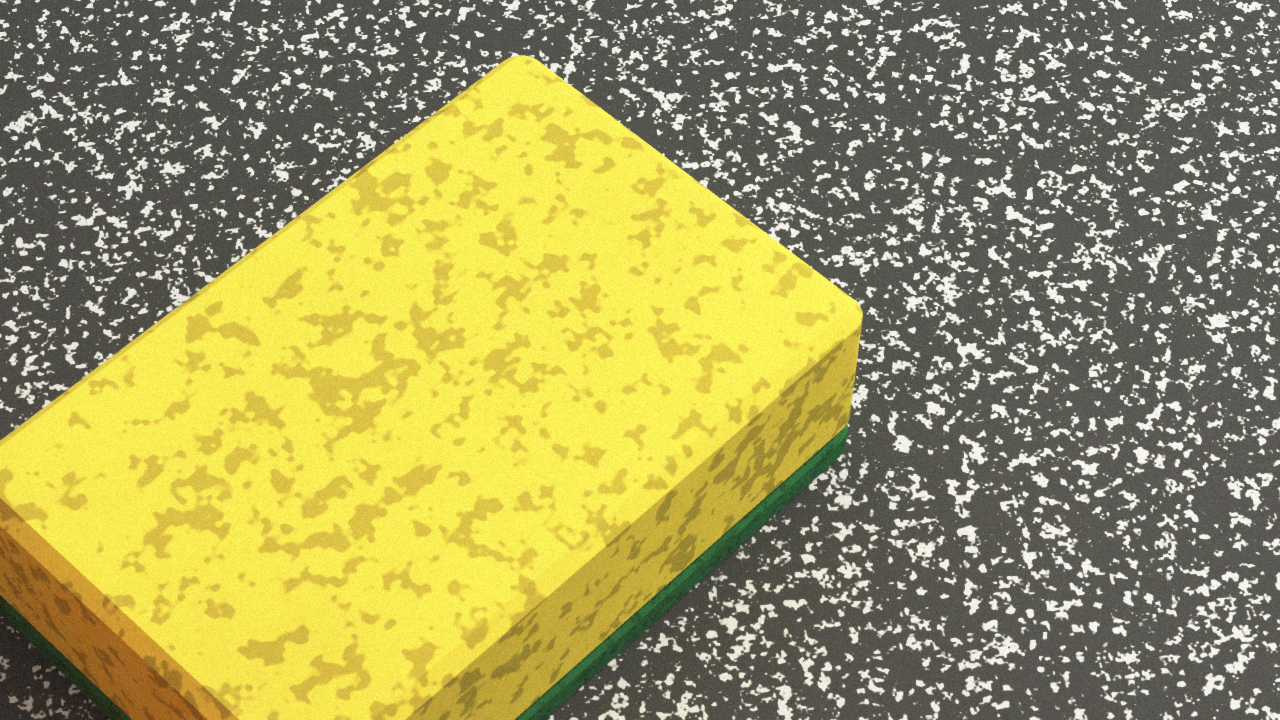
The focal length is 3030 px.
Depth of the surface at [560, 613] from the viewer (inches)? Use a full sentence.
From the lens, the surface at [560, 613] is about 14.8 inches away.
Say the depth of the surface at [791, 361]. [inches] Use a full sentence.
The surface at [791, 361] appears at a camera distance of 15.2 inches.
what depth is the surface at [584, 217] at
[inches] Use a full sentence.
The camera's distance to the surface at [584, 217] comes out to 15.7 inches.
